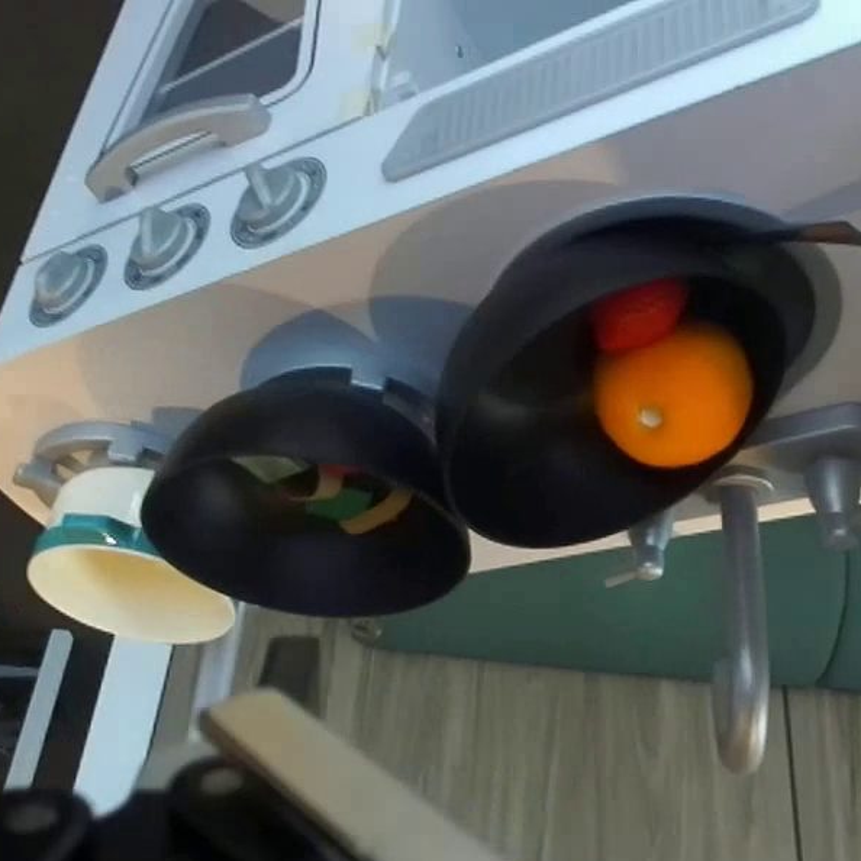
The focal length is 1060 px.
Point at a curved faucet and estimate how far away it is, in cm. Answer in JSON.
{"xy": [744, 639], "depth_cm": 52.5}
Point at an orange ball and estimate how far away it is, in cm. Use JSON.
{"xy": [677, 394], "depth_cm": 49.1}
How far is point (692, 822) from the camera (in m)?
1.61
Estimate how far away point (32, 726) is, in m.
3.70
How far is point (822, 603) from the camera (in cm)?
148.2
